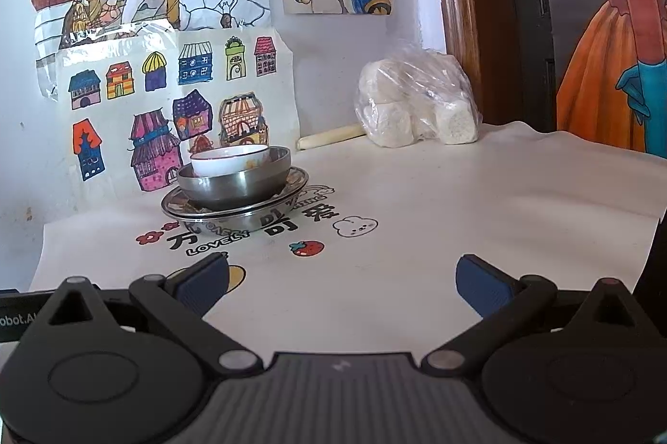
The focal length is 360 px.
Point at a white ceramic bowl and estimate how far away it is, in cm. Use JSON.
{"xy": [219, 161], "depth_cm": 31.7}
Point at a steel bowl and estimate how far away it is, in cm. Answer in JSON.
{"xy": [227, 224], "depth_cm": 30.6}
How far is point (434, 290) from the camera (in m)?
0.216
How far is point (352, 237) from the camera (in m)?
0.300
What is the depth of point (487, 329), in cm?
6.3
